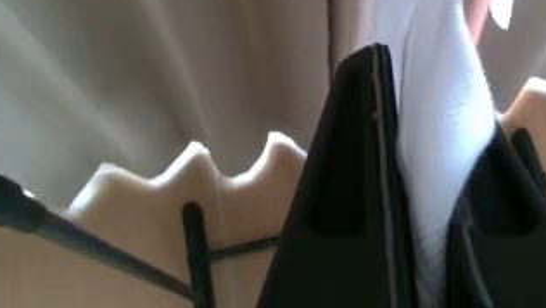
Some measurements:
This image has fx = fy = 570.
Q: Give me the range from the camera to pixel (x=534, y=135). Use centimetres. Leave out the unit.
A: 128.0
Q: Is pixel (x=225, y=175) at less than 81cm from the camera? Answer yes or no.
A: No.
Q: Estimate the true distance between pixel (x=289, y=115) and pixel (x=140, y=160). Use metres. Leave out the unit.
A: 0.330
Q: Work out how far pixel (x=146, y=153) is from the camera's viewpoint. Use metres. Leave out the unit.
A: 1.188
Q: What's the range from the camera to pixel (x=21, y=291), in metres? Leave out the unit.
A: 1.302
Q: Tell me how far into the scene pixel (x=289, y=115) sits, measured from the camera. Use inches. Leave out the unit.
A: 43.9
